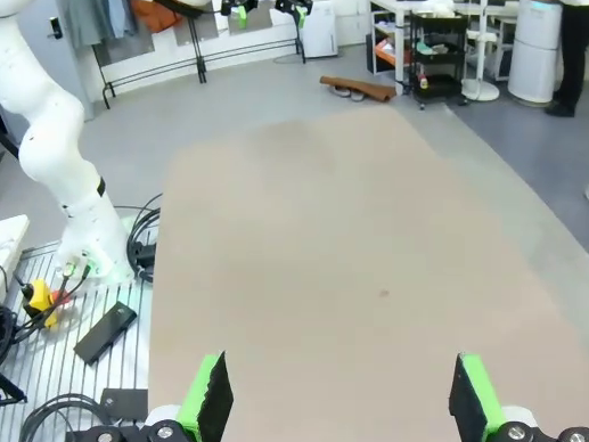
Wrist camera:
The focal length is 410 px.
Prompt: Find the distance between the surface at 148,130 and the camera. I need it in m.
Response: 3.205 m

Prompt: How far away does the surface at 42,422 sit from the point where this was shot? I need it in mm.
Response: 619 mm

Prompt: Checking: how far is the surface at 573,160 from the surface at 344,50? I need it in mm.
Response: 2641 mm

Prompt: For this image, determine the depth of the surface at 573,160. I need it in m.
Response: 2.227 m

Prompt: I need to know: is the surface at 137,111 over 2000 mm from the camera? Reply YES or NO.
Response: YES

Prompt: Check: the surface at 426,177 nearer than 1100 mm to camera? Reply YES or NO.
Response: YES

